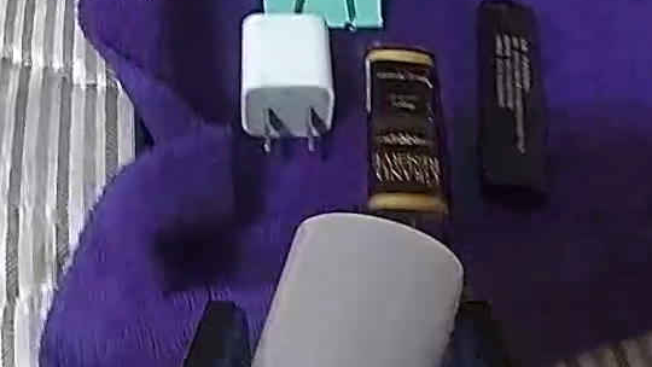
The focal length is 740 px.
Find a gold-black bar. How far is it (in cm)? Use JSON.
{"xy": [407, 130], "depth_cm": 22.4}
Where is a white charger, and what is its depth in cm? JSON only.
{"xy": [286, 76], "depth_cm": 21.3}
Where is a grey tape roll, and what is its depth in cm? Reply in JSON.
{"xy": [359, 330], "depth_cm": 10.2}
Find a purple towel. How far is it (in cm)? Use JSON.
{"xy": [648, 167], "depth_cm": 23.8}
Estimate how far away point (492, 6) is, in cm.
25.9
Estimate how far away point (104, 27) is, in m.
0.205
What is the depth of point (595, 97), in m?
0.254
